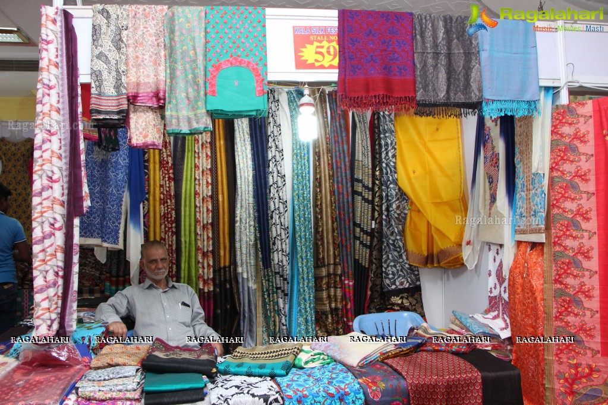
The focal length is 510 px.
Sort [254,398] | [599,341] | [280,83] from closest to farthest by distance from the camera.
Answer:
[254,398] → [599,341] → [280,83]

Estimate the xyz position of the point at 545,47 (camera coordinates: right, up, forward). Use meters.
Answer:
(1.32, 0.84, 2.79)

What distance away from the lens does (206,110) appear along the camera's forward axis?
2.54 metres

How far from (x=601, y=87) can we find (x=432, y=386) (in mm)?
1885

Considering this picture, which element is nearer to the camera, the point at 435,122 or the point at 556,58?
the point at 556,58

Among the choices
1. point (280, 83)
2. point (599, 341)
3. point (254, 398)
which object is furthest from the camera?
point (280, 83)

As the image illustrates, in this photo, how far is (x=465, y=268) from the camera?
4.17 meters

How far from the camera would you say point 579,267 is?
8.59 feet

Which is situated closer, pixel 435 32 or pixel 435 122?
pixel 435 32

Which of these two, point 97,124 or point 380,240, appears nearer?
point 97,124

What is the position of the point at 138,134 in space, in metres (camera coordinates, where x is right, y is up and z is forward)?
(-0.81, 0.33, 2.51)

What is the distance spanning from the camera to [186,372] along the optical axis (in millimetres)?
2295

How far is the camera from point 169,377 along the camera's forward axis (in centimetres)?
220

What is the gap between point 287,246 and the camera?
3.92 meters

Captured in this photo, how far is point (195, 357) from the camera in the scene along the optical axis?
242 centimetres

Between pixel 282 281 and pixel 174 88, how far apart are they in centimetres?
187

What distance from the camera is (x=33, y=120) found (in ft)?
17.1

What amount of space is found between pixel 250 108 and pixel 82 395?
1.47m

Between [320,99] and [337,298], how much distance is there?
1598 millimetres

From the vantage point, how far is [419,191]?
4.12m

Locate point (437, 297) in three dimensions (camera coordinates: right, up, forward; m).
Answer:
(1.15, -0.82, 4.42)

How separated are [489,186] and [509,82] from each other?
106cm

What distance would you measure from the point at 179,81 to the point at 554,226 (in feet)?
6.79
